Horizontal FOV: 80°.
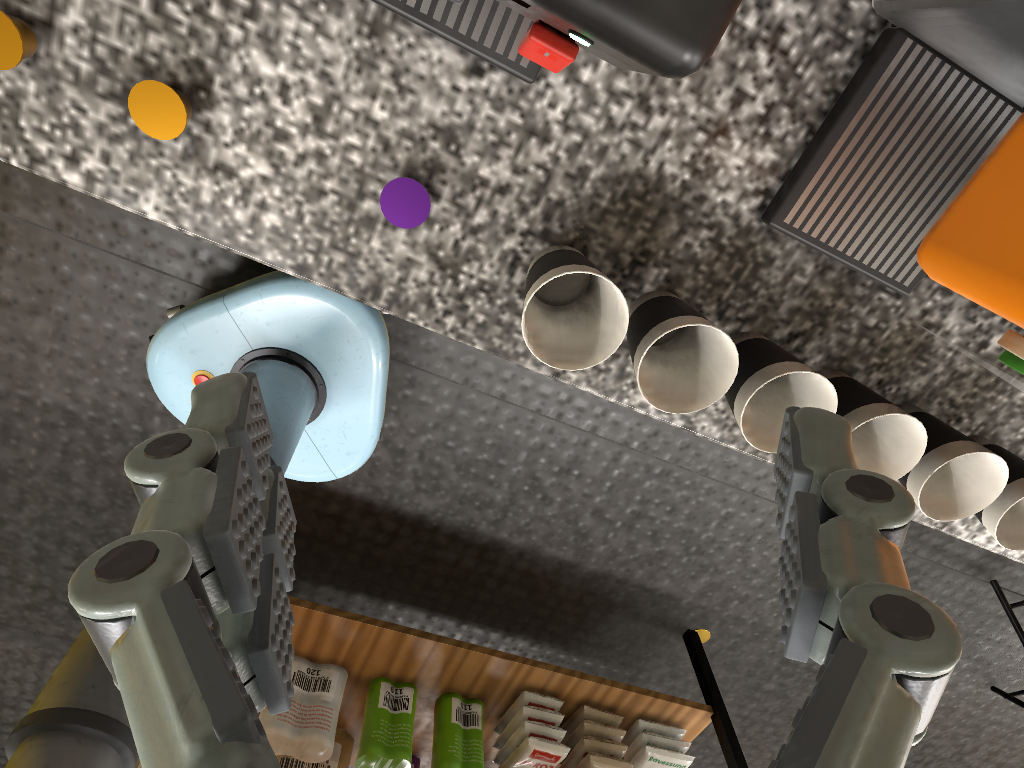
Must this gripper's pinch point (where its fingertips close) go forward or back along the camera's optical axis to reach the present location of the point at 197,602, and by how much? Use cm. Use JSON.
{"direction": "back", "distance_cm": 6.3}

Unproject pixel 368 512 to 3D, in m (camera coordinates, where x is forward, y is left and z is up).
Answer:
(1.780, 0.421, -0.377)

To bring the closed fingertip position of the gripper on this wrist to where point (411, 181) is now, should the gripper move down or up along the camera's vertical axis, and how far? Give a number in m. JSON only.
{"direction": "up", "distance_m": 0.161}

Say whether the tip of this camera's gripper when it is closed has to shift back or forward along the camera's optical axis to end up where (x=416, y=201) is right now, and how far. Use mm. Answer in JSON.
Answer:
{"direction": "forward", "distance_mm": 299}

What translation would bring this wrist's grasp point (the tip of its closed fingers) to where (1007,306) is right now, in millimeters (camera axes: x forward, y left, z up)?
(106, -203, 47)

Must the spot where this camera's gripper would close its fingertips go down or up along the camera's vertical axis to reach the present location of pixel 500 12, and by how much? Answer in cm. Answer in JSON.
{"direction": "up", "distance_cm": 25.7}

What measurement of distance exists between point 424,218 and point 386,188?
0.111ft

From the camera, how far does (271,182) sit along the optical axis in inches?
18.05

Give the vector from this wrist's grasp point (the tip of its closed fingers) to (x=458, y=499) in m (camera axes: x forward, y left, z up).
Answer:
(1.629, 0.160, -0.323)

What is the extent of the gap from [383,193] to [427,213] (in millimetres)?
34

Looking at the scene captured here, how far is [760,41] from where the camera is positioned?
0.429m

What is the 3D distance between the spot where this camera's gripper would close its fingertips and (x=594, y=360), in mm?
308

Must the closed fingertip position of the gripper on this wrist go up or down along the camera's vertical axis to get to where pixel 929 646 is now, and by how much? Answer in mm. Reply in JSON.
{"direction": "down", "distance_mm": 20}

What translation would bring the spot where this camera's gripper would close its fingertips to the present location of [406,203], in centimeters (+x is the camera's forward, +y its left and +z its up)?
(29.9, 8.0, 14.7)

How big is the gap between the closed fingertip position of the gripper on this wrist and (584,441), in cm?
157.0

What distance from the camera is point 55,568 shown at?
182.2 cm

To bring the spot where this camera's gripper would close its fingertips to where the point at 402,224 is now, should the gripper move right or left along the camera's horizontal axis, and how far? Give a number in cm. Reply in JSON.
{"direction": "left", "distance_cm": 8.5}

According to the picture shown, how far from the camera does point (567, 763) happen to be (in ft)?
5.713

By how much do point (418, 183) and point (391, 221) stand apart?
35 millimetres

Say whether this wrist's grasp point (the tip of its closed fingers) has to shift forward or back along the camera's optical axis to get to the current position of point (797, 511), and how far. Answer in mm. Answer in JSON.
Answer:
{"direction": "back", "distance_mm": 38}
